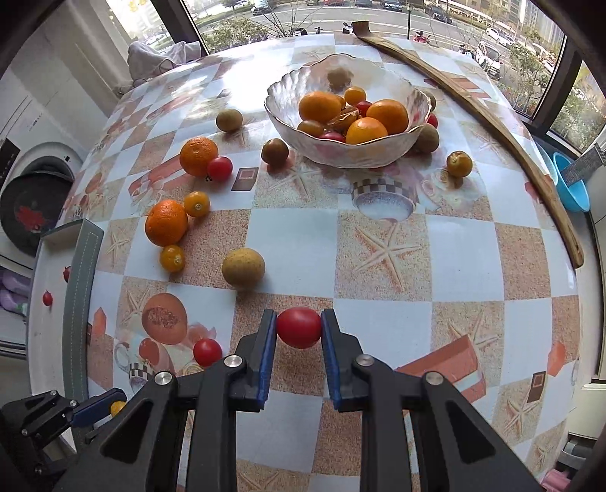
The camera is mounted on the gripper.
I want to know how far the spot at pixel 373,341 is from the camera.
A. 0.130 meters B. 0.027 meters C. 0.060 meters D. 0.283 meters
A
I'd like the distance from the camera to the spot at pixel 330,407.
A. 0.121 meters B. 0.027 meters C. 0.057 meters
A
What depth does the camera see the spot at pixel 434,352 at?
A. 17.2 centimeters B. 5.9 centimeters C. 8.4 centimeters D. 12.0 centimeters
D
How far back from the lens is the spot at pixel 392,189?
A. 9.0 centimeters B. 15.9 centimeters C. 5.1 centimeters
B
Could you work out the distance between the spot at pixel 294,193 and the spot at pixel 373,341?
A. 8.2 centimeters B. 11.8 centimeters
B
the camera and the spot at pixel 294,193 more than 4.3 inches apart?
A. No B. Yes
B
